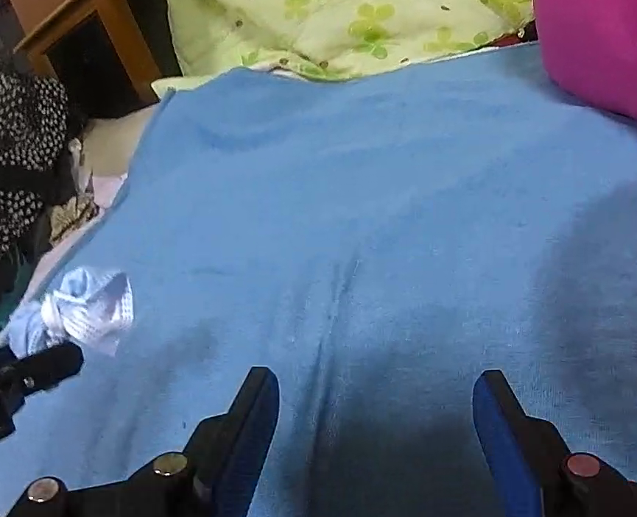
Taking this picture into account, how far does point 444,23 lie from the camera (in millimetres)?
769

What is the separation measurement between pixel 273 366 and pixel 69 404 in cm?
22.7

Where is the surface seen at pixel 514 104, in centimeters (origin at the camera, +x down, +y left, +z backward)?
(-17.2, -21.3, -44.7)

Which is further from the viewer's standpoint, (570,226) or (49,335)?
(570,226)

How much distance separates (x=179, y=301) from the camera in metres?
0.41

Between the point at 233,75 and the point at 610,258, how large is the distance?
0.71m

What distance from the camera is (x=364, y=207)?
39.5 centimetres

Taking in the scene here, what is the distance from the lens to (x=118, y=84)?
3.566 feet

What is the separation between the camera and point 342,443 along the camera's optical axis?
0.23m

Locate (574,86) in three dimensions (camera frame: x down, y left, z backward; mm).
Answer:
(-186, -267, -401)

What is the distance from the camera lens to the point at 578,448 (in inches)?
6.94

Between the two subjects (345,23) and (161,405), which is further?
(345,23)

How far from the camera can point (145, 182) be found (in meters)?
0.74

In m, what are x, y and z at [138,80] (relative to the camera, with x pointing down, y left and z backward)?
(-0.461, 0.482, -1.062)

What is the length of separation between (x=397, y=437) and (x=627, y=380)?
126mm

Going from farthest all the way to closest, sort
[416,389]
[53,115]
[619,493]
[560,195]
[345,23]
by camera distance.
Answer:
[53,115] > [345,23] > [560,195] > [416,389] > [619,493]

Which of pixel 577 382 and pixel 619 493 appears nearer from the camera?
pixel 619 493

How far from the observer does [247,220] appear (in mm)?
478

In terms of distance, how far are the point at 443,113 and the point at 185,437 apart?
426 mm

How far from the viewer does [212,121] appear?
0.73 m

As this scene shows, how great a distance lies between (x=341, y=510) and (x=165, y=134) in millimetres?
728

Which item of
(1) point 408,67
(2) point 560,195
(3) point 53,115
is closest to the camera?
(2) point 560,195

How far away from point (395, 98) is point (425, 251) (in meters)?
0.33
